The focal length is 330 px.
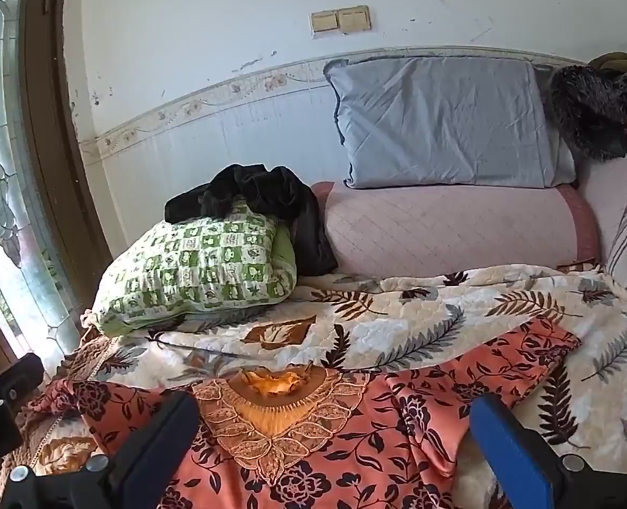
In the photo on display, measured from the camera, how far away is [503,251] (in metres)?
0.660

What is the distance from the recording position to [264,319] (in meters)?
0.682

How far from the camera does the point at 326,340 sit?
58.5 centimetres

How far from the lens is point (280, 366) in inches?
21.51

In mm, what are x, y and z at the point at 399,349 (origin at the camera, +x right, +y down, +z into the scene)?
(150, 162, 534)

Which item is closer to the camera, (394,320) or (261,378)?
(261,378)

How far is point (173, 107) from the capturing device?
38.95 inches

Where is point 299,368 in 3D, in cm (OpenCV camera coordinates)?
(-2.4, 18.7, 51.6)

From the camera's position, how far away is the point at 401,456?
1.070ft

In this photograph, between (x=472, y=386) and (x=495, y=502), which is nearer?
(x=495, y=502)

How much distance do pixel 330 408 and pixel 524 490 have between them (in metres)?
0.407

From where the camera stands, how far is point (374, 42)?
80.0cm

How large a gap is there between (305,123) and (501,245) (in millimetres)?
647

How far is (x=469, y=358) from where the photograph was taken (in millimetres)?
470

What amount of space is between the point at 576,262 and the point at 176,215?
98.6 cm

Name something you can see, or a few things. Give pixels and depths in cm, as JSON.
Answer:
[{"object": "flat orange dress", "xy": [304, 495], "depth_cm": 30.4}, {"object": "sleeve", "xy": [480, 363], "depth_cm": 45.7}]

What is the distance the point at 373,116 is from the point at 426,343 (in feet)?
1.865

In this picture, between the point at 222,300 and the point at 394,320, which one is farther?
the point at 222,300
